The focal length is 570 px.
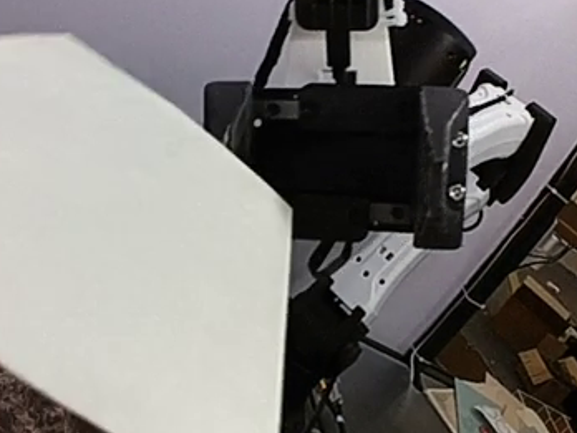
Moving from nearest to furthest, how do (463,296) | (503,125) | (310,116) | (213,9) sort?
(310,116)
(503,125)
(213,9)
(463,296)

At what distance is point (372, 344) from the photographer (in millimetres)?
869

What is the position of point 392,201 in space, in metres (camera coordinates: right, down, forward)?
(0.046, -0.007, 0.249)

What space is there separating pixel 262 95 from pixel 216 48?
47.2 cm

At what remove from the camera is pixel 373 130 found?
0.241 meters

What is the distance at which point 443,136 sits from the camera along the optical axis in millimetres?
200

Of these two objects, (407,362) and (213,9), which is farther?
(407,362)

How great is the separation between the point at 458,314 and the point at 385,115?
0.671 m

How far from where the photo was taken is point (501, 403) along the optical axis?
91.5 cm

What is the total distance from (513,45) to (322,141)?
0.546m

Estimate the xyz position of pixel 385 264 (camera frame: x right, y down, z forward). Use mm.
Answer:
(98, 48, 566)

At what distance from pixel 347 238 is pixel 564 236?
671 mm

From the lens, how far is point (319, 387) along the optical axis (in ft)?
2.156

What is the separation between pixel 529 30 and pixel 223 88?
1.939ft

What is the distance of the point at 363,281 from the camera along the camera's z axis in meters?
0.565

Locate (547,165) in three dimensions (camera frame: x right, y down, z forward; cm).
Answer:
(36.6, -7.5, 74.6)

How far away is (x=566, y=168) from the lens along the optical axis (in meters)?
0.740

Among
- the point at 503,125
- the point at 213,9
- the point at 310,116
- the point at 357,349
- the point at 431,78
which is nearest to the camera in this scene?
the point at 310,116

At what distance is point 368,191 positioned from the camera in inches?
9.81

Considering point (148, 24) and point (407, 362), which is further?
point (407, 362)

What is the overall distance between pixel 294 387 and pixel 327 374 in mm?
42

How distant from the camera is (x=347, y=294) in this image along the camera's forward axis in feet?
1.856

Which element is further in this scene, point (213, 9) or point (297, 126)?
point (213, 9)
